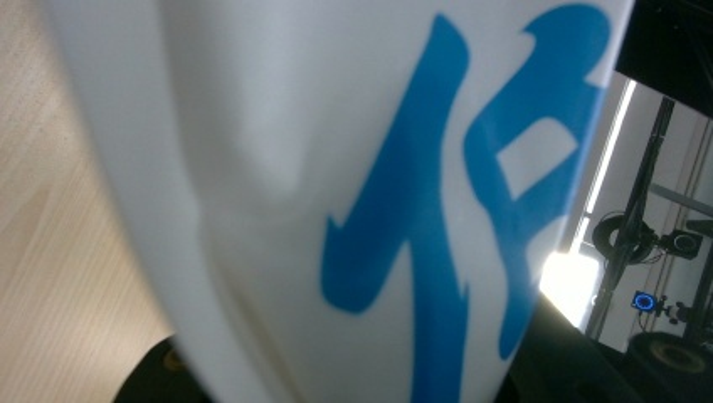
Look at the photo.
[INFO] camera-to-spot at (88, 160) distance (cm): 18.5
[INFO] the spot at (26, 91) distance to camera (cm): 13.9
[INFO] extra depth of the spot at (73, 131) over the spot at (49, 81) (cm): 2.3
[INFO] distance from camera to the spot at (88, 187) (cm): 19.3
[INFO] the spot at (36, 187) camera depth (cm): 16.0
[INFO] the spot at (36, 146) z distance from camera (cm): 15.3
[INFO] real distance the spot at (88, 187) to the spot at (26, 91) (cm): 6.6
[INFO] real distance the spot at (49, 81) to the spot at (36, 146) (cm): 2.9
